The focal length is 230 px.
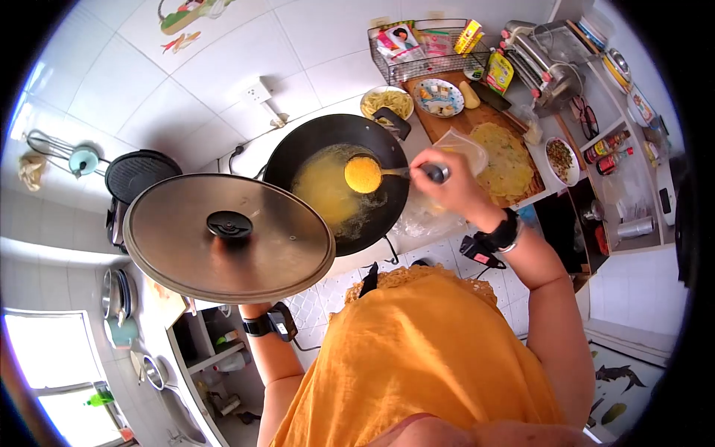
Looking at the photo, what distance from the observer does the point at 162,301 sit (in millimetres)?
794

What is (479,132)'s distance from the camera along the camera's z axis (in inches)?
24.48

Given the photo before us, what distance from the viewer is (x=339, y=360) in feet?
0.817

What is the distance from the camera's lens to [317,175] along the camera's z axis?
0.602 m

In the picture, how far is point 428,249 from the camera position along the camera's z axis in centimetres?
133.0

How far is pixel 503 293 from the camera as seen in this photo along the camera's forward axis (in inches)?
45.86

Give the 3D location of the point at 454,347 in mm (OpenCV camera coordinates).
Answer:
(114, 124, 197)

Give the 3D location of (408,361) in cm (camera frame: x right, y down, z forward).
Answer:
(7.2, 15.1, 22.2)

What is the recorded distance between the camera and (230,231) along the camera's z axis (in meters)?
0.332

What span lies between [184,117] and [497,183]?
1035mm

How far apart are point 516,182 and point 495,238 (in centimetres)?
47.2

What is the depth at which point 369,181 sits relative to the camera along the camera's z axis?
0.506 meters

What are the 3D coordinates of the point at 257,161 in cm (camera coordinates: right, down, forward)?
(-32.3, -25.1, 77.3)

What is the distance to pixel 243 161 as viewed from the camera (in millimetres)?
798

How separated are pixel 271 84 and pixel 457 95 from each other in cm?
63.6

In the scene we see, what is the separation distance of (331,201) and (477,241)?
1.250 feet
